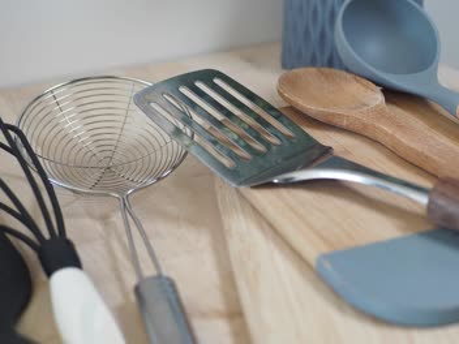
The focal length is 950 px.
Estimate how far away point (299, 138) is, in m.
0.515
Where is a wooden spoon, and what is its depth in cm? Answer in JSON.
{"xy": [416, 133], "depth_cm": 52.7}
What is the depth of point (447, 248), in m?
0.440
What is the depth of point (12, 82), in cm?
63.3
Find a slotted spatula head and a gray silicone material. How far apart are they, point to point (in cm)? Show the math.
Slotted spatula head: pixel (228, 127), depth ≈ 52.4 cm
Gray silicone material: pixel (440, 276), depth ≈ 42.3 cm
Gap across the image ≈ 12.4 cm
Depth gap = 52.4 - 42.3 = 10.1 cm
Distance = √(gap across the image² + depth gap²) = √(12.4² + 10.1²) = 16.0 cm
